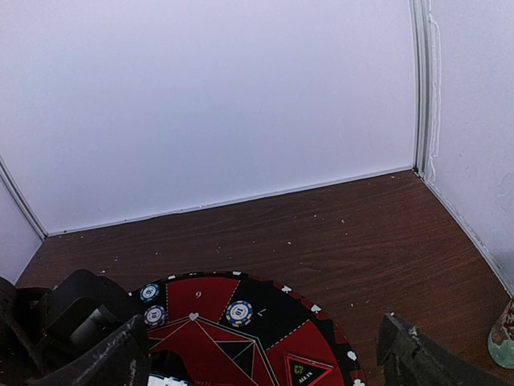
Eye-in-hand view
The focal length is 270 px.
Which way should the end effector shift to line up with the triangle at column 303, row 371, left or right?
Right.
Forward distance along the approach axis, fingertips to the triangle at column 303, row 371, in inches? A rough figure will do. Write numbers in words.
Four inches.
